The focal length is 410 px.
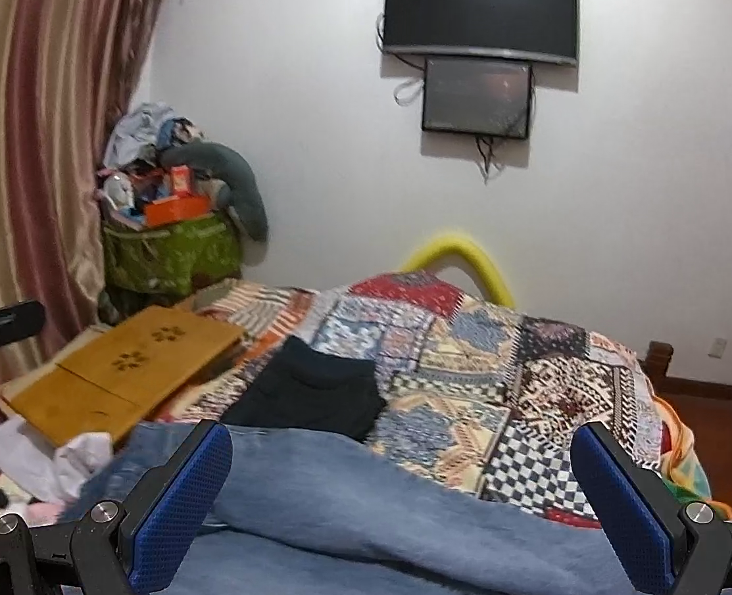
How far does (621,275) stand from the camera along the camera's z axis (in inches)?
53.99

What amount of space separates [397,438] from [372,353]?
29.3 centimetres

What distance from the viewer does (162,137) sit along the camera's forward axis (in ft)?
5.287

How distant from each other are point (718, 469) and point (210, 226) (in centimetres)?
223.4

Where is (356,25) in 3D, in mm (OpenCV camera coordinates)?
(-62, -1105, 1383)

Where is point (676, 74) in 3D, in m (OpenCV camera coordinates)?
(1.140, -0.867, 1.019)

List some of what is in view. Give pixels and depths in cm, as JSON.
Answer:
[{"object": "bedspread", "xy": [510, 352], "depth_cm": 72.6}, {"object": "wooden lap tray", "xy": [129, 365], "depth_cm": 74.3}, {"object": "heaped green basket", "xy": [175, 246], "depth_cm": 147.8}, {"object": "dark folded garment", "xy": [313, 388], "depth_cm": 63.8}, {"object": "jeans", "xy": [398, 575], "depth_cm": 27.9}]

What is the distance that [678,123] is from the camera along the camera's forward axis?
1.087 metres

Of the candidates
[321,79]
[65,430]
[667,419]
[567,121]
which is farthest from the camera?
[321,79]

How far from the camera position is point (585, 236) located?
137.7cm

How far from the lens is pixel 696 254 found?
1.220 metres

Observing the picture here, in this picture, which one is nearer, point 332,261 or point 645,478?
point 645,478

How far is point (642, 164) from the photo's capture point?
3.942ft

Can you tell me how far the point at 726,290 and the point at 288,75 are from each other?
2.087 m

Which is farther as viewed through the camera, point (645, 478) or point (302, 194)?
point (302, 194)

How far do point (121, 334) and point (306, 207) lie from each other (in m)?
1.041

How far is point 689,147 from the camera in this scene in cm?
110.0

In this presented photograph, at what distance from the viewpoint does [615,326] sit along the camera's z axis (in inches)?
56.91
